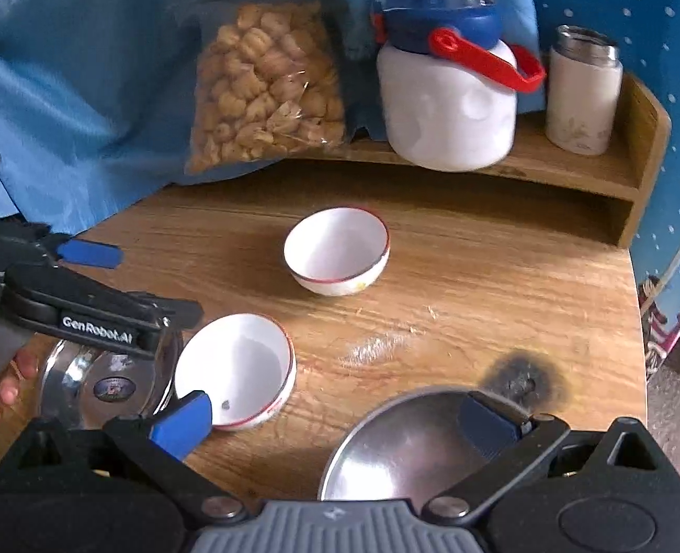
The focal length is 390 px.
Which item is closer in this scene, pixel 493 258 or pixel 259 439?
pixel 259 439

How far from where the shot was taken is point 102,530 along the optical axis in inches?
1.59

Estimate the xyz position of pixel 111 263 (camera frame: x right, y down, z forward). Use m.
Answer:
(-0.184, -0.013, 0.273)

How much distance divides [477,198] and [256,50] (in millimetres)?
255

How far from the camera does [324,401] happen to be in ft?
0.84

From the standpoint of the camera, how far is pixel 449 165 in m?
0.29

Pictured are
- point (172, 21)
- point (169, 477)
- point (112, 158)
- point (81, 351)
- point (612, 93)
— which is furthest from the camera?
point (112, 158)

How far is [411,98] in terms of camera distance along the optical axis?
0.845 feet

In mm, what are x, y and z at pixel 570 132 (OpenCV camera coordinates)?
(202, -129, 279)

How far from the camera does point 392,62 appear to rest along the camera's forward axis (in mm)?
254

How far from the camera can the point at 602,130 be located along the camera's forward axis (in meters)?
0.26

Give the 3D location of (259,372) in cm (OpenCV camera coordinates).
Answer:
(-5.8, 6.8, 26.6)

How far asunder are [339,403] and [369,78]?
0.948 ft

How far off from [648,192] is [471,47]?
195mm

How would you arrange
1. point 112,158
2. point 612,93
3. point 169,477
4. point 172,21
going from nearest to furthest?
point 169,477 → point 612,93 → point 172,21 → point 112,158

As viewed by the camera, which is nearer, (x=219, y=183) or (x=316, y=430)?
(x=316, y=430)

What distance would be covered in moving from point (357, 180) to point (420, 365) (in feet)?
0.78

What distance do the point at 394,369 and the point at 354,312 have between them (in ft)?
0.20

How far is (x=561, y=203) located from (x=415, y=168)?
16.7 cm

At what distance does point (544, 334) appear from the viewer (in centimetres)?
25.9

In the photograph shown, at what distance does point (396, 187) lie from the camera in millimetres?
406

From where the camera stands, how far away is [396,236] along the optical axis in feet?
1.17

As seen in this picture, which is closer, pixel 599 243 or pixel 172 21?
pixel 599 243
